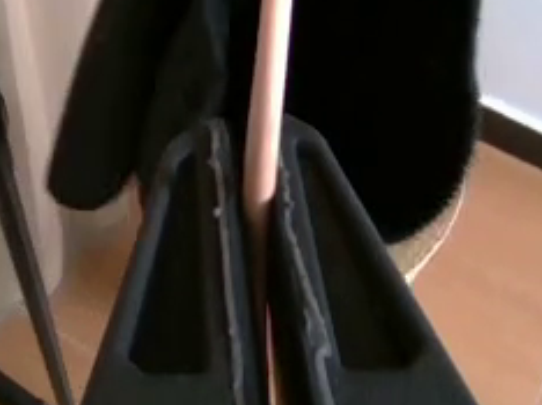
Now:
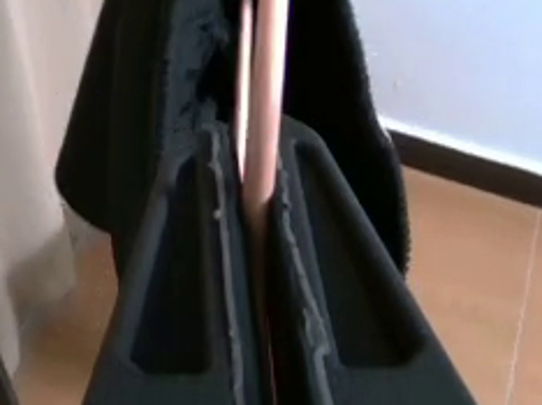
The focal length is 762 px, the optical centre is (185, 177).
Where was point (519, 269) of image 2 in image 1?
out of view
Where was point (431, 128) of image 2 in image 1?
[511, 103]
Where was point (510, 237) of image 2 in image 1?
out of view
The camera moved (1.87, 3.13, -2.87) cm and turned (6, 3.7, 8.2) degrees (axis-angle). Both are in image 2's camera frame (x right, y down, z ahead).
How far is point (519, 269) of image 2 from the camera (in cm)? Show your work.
Match in image 1: out of view, so can't triangulate
Depth by eye ≈ 151.1 cm
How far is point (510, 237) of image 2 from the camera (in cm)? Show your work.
Match in image 1: out of view, so can't triangulate
Depth by eye ≈ 156.7 cm
